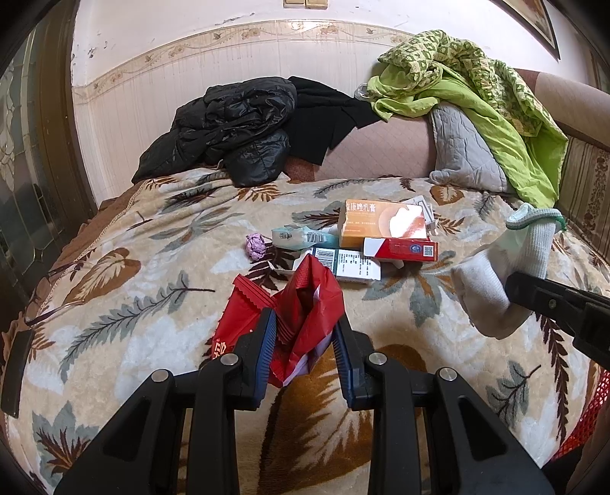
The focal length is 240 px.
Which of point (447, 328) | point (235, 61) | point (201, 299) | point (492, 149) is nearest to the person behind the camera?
point (447, 328)

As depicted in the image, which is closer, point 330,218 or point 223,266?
point 223,266

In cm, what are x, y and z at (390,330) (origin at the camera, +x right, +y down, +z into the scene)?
(8.2, 7.2, 20.2)

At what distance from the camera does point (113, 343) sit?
0.176 metres

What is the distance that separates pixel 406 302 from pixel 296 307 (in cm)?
17.3

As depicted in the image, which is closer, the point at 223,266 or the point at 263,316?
the point at 263,316

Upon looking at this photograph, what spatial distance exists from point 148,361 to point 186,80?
35.98 inches

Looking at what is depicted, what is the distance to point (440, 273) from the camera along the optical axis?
0.261 meters

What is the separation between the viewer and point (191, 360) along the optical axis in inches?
6.82

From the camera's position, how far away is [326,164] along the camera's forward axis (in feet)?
1.961

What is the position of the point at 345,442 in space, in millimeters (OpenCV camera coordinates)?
(28, 128, 118)

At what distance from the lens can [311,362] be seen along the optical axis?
0.101m

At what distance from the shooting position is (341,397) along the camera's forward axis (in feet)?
0.490

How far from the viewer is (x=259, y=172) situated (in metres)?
0.517

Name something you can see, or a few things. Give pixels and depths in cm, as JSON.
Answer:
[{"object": "crumpled red plastic wrapper", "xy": [305, 305], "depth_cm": 10.1}]

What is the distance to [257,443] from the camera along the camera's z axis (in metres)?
0.119

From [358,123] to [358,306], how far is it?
555 mm

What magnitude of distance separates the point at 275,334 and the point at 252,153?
20.06 inches
